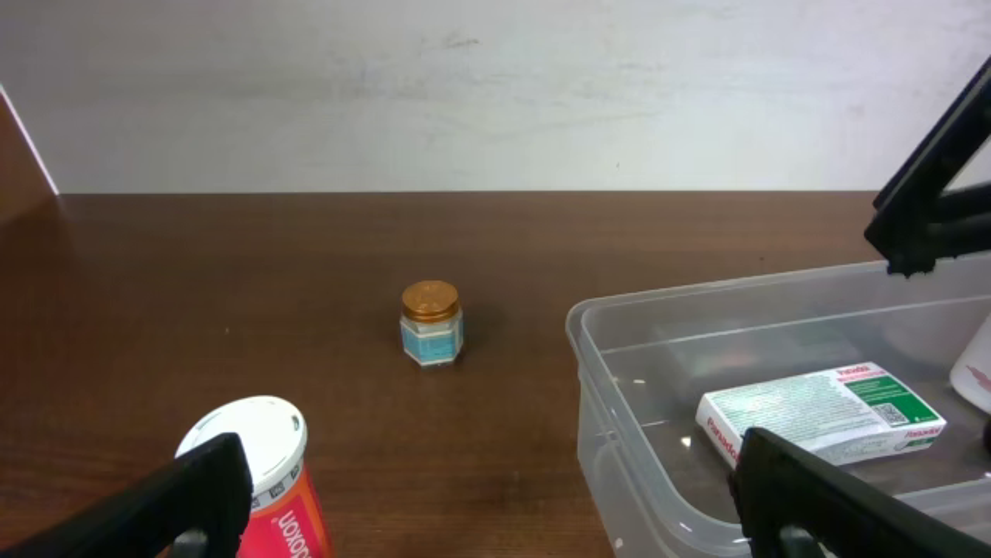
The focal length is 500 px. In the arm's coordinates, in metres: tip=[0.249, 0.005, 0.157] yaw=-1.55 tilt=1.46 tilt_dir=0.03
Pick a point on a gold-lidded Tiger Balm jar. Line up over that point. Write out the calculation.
Gold-lidded Tiger Balm jar: pixel (431, 324)
Going straight down, the gripper lands: below the image
Gap right in the image ≈ -0.045 m
Gap up in the image ≈ 0.208 m
Image right, in the arm's axes = (cos(yaw), sin(yaw)) = (cos(-1.55), sin(-1.55)) = (0.021, -1.000)
Image up, in the arm's axes = (-sin(yaw), cos(yaw)) = (1.000, 0.021)
Move = gap right * image right + gap up * image up = -0.045 * (0.021, -1.000) + 0.208 * (1.000, 0.021) = (0.207, 0.049) m
New position = tip + move = (0.249, 0.005) + (0.207, 0.049) = (0.456, 0.054) m
Distance to move = sqrt(0.207^2 + 0.049^2) = 0.213 m
Lined up before the move (within 0.02 m)? 0.213 >= 0.02, so no
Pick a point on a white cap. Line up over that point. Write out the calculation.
White cap: pixel (264, 417)
Going straight down, the gripper lands: below the image
Gap right in the image ≈ -0.076 m
Gap up in the image ≈ 0.051 m
Image right, in the arm's axes = (cos(yaw), sin(yaw)) = (cos(-1.55), sin(-1.55)) = (0.021, -1.000)
Image up, in the arm's axes = (-sin(yaw), cos(yaw)) = (1.000, 0.021)
Move = gap right * image right + gap up * image up = -0.076 * (0.021, -1.000) + 0.051 * (1.000, 0.021) = (0.049, 0.077) m
New position = tip + move = (0.249, 0.005) + (0.049, 0.077) = (0.298, 0.082) m
Distance to move = sqrt(0.049^2 + 0.077^2) = 0.091 m
Lined up before the move (within 0.02 m)? 0.091 >= 0.02, so no
